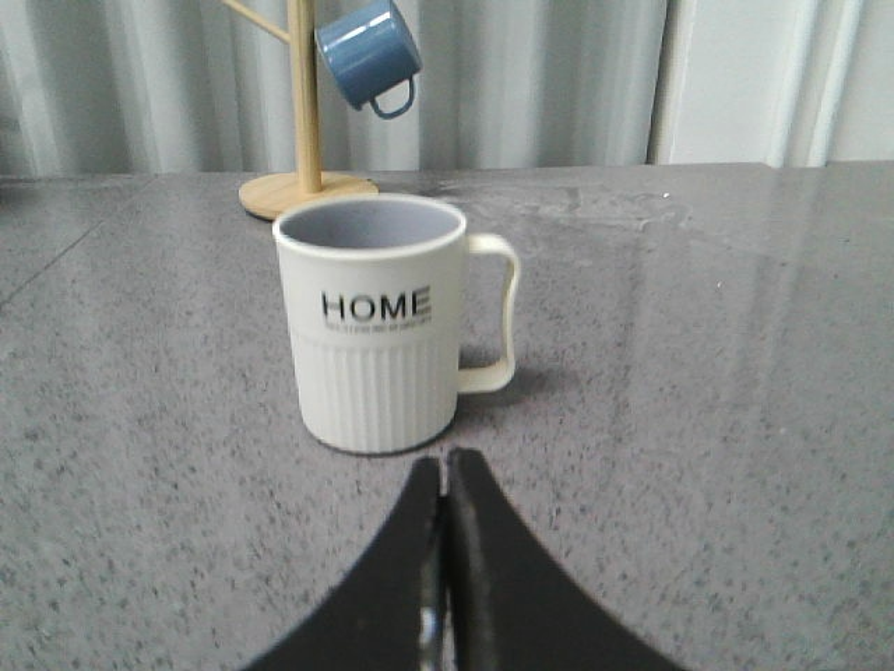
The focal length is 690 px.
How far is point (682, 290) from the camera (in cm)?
47.9
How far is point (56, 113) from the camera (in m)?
0.727
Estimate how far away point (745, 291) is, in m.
0.477
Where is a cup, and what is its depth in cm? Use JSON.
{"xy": [370, 264], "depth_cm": 26.6}
